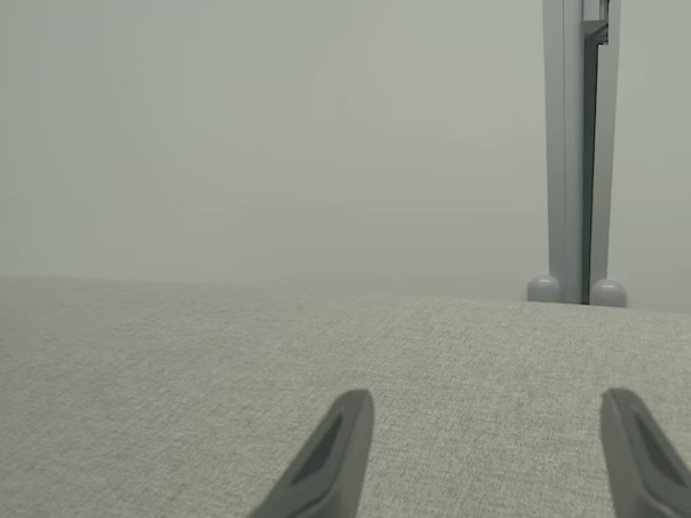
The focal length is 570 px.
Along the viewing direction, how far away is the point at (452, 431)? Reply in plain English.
Relative to the camera, the point at (452, 431) sits at a depth of 19.2 cm.
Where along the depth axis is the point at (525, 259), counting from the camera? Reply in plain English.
The distance from the camera to the point at (525, 259) is 61.3 cm.
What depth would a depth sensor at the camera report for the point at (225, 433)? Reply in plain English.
The point at (225, 433) has a depth from the camera of 21.7 cm.
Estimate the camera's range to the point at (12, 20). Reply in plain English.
Relative to the camera, the point at (12, 20) sits at a depth of 83.4 cm.
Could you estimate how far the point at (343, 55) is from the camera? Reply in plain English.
The range from the camera to the point at (343, 55) is 63.1 cm.
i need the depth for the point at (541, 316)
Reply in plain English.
The point at (541, 316) lies at roughly 27.9 cm from the camera.
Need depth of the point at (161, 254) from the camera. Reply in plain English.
The range from the camera to the point at (161, 254) is 88.9 cm.
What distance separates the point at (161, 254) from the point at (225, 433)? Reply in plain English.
The actual distance between the point at (161, 254) and the point at (225, 433) is close to 70.7 cm.
